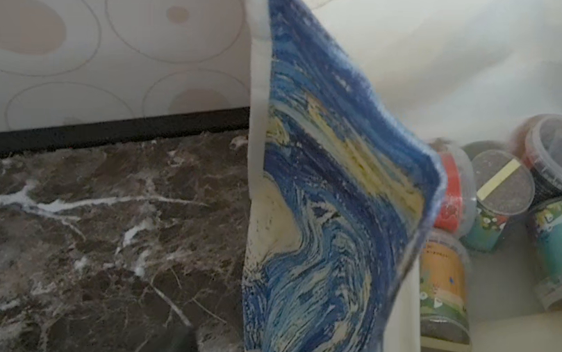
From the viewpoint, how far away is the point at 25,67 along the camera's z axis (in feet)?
1.425

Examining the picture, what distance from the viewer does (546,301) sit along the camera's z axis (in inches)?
12.83

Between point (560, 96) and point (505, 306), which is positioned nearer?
point (560, 96)

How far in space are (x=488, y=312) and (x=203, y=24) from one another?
0.320 m

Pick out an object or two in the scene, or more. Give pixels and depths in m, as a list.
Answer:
- open canvas bag (560, 17): 0.254 m

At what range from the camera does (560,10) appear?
0.820 ft

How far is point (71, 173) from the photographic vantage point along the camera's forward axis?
447 millimetres

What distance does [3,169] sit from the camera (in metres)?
0.453

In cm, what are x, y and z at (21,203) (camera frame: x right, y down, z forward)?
(-19.6, 1.4, 43.8)

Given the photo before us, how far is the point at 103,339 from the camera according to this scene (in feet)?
1.269

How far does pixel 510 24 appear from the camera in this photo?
26.2 centimetres

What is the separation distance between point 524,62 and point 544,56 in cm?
1.5

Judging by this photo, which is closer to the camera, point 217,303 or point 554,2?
point 554,2

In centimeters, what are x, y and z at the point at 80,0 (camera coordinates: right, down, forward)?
(-14.7, -12.7, 38.2)

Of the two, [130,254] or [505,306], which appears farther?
[130,254]

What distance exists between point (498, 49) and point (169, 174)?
0.961 ft

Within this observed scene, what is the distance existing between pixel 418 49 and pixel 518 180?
0.140 m

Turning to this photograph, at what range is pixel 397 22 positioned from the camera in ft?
0.823
